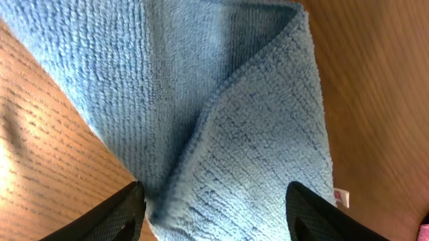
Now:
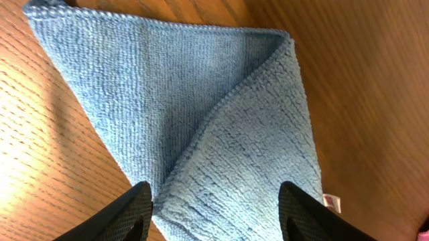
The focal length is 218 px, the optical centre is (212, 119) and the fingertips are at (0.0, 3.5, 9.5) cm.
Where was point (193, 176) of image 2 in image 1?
[194, 172]
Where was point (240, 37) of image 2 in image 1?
[247, 9]
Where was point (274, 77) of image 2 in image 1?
[286, 56]
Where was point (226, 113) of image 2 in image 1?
[230, 98]
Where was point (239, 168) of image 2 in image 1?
[244, 161]
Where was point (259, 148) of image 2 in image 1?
[266, 138]
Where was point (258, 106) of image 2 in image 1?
[266, 89]
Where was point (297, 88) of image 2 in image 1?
[311, 68]
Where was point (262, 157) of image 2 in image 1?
[269, 149]
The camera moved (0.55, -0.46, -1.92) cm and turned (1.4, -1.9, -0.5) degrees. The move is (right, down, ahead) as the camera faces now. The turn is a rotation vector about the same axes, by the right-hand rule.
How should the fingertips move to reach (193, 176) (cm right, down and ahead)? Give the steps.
In image 1: (194, 172)
Lens distortion: small
Corrected for the turn = (194, 172) rotated by (-1.4, 1.9, 0.5) degrees = (201, 177)
Shift in x = 201 − 193 = 8 px, too small to triangulate
Depth ≈ 14.1 cm
Right of the camera = (x − centre x) × depth / focal length = (193 − 212) × 14.1 / 218 = -1.2 cm
Down from the camera = (y − centre y) × depth / focal length = (176 − 119) × 14.1 / 218 = 3.7 cm
From the fingertips = (right, down, depth) − fingertips = (-1.2, 3.7, 14.1) − (0.0, 3.5, 9.5) = (-1.2, 0.2, 4.6) cm
If I closed now, would that point be between the fingertips? no
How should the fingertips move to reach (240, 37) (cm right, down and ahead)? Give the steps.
In image 1: (247, 9)
Lens distortion: small
Corrected for the turn = (247, 9) rotated by (-1.4, 1.9, 0.5) degrees = (255, 15)
Shift in y = 15 − 37 = -22 px
Pixels from centre = 15 − 119 = -104 px
Depth = (focal length × move down − pixels from centre × move ahead) / shift = (218 × (-0.46) − (-104) × (-1.92)) / (-22) = (-100.28 − 199.68) / (-22) = -299.96 / (-22) = 13.6 cm
Right of the camera = (x − centre x) × depth / focal length = (240 − 212) × 13.6 / 218 = 1.7 cm
Down from the camera = (y − centre y) × depth / focal length = (37 − 119) × 13.6 / 218 = -5.1 cm
From the fingertips = (right, down, depth) − fingertips = (1.7, -5.1, 13.6) − (0.0, 3.5, 9.5) = (1.7, -8.6, 4.1) cm
If I closed now, would that point be between the fingertips? no
